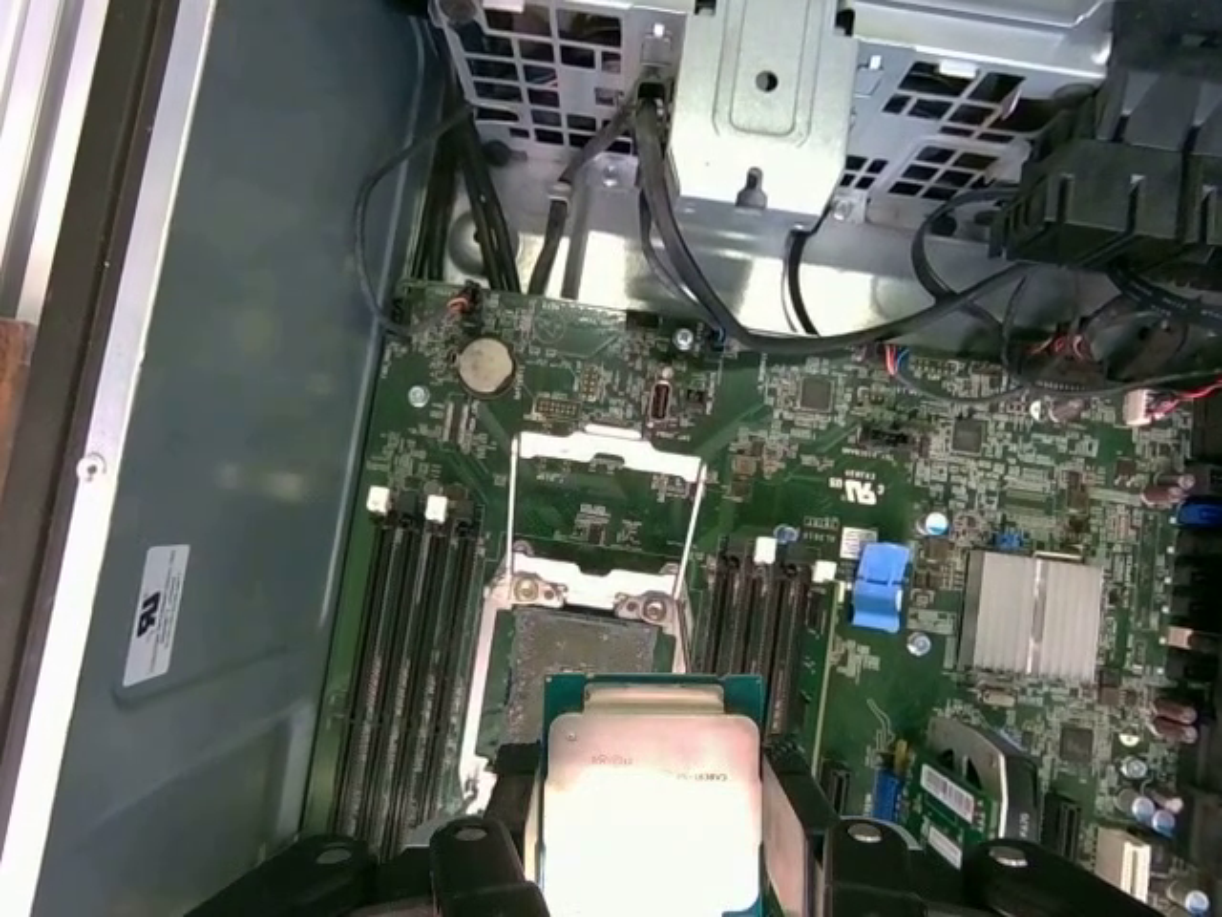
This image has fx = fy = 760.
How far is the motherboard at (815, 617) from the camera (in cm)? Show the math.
Physical size: about 30.1 cm
Opposite edges: (344, 560), (1165, 660)
Apparent size = sqrt((1165 - 344)^2 + (660 - 560)^2) = 827 px
Distance = focal length * physical size / apparent size = 760 * 30.1 / 827 = 27.7 cm
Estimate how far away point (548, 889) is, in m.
0.145
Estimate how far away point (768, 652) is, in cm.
27.0
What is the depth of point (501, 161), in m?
0.306
